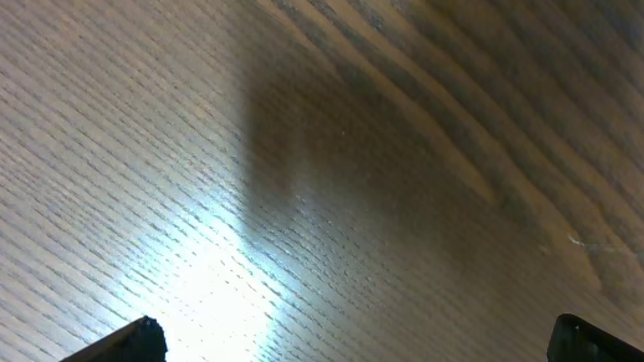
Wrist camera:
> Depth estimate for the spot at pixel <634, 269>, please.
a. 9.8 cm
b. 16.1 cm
b
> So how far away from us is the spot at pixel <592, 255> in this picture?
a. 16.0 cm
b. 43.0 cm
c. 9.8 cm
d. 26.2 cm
a
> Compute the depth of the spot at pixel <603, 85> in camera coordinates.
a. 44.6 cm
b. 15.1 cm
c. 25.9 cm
b
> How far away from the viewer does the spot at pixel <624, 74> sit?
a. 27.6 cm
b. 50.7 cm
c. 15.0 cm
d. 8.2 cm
c
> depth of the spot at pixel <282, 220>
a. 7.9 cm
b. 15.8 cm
b
